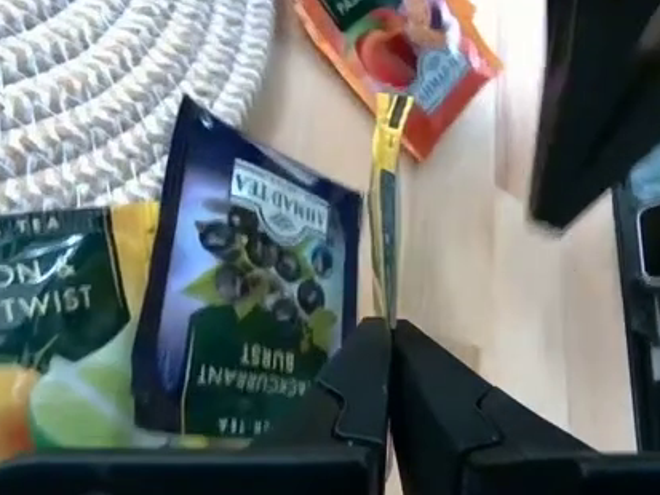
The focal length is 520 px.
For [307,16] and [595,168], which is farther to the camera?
[307,16]

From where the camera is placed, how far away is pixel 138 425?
106 millimetres

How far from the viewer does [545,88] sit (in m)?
0.127

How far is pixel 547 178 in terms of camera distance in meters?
0.133

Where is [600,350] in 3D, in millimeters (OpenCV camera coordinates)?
(121, 46, 226)

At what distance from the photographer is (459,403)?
69 mm

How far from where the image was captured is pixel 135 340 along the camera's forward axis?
0.109 m

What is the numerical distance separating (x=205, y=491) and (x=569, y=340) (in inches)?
8.33

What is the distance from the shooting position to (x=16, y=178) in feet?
0.351

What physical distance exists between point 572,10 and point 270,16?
0.287 feet

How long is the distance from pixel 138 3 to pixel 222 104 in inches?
1.25

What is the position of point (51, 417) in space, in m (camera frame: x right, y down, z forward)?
(-0.052, 0.032, 0.098)

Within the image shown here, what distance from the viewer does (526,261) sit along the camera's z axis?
0.212m

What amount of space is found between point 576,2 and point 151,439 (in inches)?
5.07

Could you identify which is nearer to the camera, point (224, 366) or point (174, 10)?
point (224, 366)

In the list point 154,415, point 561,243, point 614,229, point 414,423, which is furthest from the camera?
point 614,229

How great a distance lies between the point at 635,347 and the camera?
0.239 m

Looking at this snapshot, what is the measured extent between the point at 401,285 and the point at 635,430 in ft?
0.477

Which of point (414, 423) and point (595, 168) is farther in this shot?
point (595, 168)

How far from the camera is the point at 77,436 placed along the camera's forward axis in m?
0.100

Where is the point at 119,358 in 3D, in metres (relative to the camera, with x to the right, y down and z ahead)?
(-0.043, 0.023, 0.107)

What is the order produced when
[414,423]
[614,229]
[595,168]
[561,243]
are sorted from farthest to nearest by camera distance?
1. [614,229]
2. [561,243]
3. [595,168]
4. [414,423]
